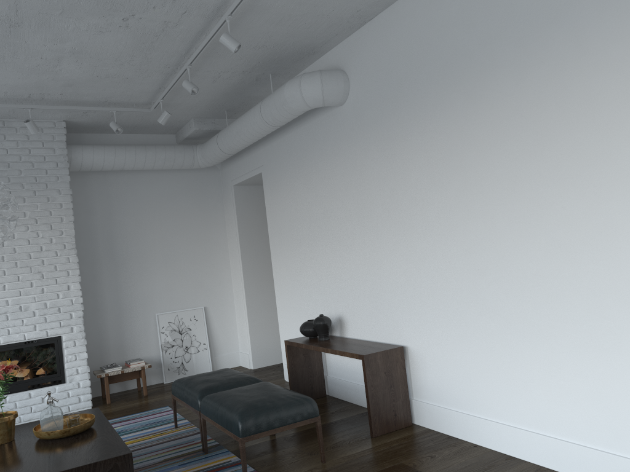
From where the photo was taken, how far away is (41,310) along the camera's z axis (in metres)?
5.84

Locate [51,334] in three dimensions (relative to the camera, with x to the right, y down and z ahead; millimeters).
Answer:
(-2836, 1062, 5870)

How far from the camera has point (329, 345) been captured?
4.71 m

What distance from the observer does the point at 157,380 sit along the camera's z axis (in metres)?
6.94

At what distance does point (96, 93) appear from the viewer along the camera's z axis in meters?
5.35

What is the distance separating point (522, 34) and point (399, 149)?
4.18 ft

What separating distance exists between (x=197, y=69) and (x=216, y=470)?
3.42 metres

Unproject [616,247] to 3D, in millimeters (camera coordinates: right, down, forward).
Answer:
(1529, 58, 2765)

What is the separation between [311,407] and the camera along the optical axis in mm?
3684

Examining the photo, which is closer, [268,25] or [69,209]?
[268,25]

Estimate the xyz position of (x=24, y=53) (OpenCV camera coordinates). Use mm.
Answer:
(-2260, -1426, 4250)

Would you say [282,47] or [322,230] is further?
[322,230]

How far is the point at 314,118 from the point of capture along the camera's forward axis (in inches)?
207

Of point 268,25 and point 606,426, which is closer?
point 606,426

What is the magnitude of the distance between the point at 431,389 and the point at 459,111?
2.04 meters

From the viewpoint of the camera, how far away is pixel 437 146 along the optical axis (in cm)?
383

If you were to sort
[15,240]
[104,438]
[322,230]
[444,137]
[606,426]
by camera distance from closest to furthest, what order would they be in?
[606,426] < [104,438] < [444,137] < [322,230] < [15,240]

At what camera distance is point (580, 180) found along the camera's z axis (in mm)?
2909

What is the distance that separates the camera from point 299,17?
13.7 ft

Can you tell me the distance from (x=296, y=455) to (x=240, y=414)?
668 millimetres

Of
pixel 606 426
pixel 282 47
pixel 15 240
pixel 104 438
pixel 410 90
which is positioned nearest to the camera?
pixel 606 426

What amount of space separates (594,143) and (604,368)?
3.88 feet

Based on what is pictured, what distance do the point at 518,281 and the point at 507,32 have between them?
1.49m
